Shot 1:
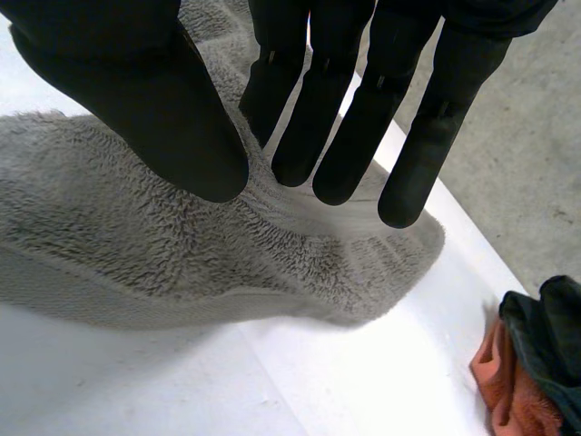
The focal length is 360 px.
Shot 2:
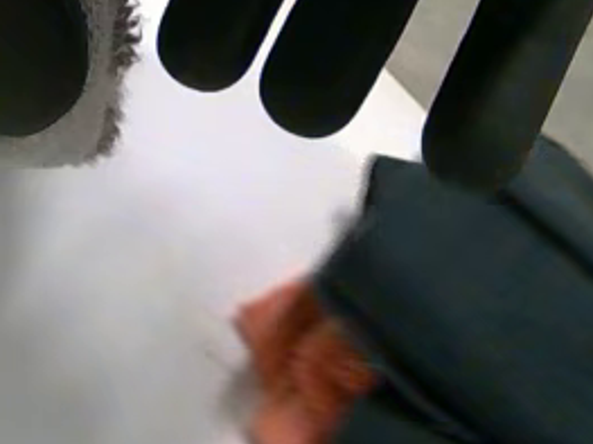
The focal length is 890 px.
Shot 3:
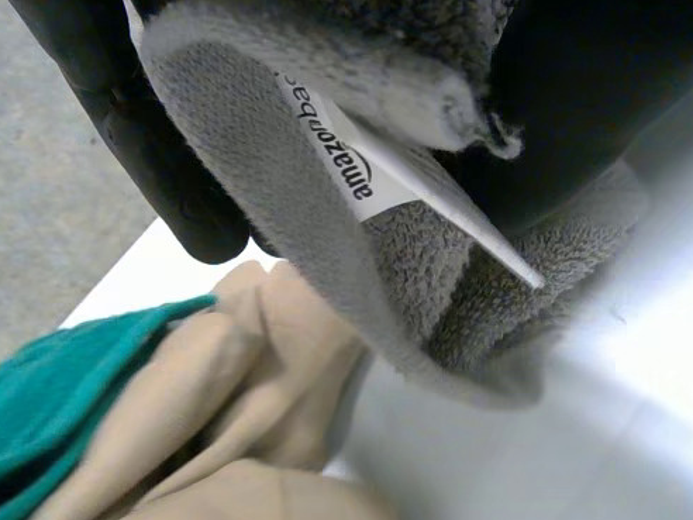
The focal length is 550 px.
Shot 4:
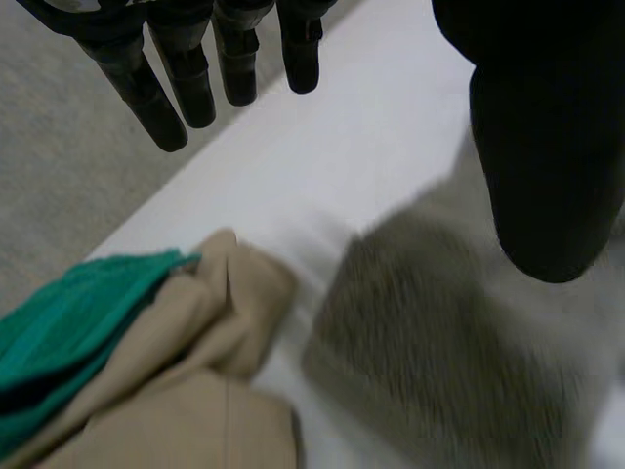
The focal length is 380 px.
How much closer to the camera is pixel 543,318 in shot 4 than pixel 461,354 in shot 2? 2.0 inches
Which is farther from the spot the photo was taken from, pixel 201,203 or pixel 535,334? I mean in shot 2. pixel 201,203
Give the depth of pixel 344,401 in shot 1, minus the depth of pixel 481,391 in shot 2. -1.3 inches
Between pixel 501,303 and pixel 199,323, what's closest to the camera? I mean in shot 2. pixel 501,303
